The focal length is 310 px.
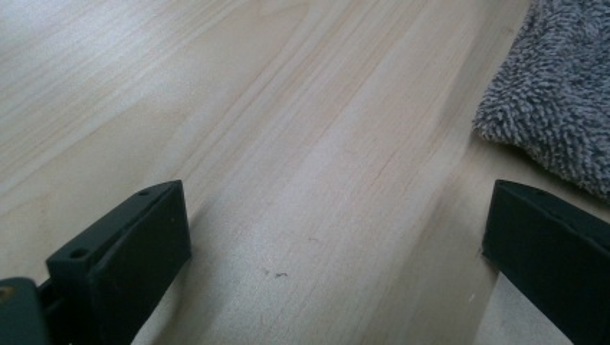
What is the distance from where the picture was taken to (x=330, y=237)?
0.333ft

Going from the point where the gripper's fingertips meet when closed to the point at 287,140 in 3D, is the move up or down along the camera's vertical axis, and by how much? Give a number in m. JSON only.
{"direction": "up", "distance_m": 0.020}

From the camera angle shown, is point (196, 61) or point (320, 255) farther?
point (196, 61)

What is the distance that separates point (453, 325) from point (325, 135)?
7.4cm

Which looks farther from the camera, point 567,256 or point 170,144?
point 170,144

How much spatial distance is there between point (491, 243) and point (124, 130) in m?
0.13

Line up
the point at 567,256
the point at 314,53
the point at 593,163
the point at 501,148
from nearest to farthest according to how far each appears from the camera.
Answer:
the point at 567,256, the point at 593,163, the point at 501,148, the point at 314,53

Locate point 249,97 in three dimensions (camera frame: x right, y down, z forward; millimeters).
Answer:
(-23, -31, 127)

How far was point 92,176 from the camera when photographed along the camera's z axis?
0.11m

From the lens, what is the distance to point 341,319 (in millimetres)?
91

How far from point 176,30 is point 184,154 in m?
0.07

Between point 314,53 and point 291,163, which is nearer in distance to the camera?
point 291,163

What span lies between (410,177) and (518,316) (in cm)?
5.2

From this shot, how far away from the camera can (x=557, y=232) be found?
0.221ft

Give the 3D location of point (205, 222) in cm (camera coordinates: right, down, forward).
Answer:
(-3.3, 1.6, 10.3)

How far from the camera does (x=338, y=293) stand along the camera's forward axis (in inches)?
3.69

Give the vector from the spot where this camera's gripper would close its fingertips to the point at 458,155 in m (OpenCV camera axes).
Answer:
(0.047, -0.014, 0.002)

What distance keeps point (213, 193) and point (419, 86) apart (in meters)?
0.09

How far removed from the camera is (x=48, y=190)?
0.11m

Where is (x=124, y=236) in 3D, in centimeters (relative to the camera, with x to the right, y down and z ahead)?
(-3.5, 1.2, 6.0)

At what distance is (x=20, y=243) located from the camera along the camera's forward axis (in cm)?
10.0

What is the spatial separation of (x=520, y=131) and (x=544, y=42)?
1.33 inches

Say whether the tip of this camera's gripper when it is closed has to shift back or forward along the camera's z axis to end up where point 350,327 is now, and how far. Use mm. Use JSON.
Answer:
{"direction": "back", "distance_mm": 24}

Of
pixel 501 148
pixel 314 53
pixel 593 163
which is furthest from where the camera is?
pixel 314 53

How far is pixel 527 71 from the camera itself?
101mm

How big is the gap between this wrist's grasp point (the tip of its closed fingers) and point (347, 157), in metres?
0.01

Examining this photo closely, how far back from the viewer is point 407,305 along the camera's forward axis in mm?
93
